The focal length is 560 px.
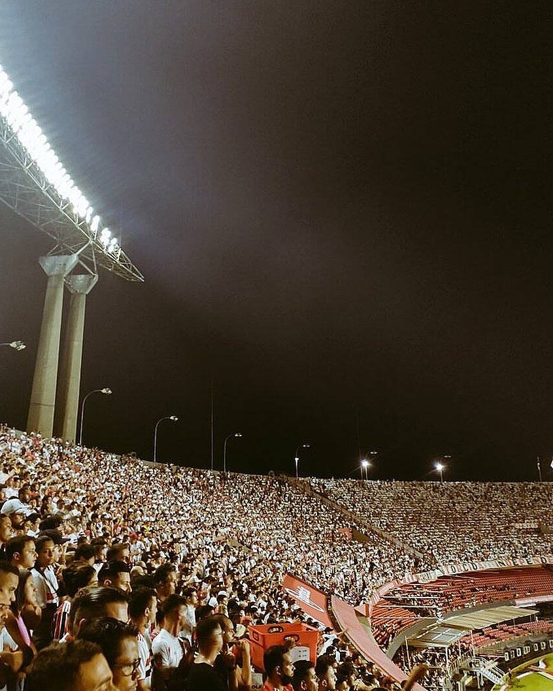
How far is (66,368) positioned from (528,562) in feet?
118

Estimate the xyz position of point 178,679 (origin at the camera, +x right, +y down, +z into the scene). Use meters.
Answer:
(-0.66, 2.24, 3.76)

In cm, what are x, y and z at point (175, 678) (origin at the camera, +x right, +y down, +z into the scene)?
(-69, 226, 379)

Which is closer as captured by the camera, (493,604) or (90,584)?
(90,584)

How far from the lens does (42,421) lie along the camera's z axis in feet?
89.1

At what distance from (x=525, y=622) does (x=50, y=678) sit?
41.7 meters

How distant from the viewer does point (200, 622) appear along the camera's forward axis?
12.7 feet

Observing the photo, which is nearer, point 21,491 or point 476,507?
point 21,491

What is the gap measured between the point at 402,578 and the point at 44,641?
112 ft

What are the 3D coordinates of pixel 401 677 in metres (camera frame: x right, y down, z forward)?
(3.67, 9.81, 16.64)

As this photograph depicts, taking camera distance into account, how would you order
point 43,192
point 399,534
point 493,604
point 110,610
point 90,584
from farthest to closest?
point 399,534 → point 493,604 → point 43,192 → point 90,584 → point 110,610

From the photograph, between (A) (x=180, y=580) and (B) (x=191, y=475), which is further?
(B) (x=191, y=475)

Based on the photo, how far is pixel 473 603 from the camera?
3459 centimetres

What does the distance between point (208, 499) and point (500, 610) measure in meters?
18.5

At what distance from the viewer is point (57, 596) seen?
4.99 m

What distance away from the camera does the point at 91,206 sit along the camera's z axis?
27.3m

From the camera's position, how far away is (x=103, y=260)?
102ft

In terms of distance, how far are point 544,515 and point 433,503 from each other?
11.2 metres

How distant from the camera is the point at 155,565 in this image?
9409mm

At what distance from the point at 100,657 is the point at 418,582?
37.8 metres

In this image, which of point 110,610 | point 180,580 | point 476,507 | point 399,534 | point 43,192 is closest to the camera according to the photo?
point 110,610

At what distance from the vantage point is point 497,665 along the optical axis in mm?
27900

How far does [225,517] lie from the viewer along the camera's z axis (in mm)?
30156
